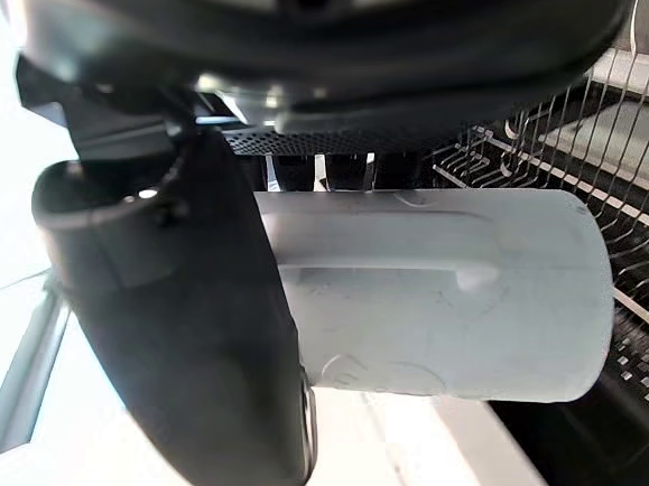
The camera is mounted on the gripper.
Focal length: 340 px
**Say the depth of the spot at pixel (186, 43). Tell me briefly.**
The camera is 41 millimetres from the spot at pixel (186, 43).

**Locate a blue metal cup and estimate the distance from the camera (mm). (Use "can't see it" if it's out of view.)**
can't see it

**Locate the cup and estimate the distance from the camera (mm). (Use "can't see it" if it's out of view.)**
(437, 314), 79 millimetres

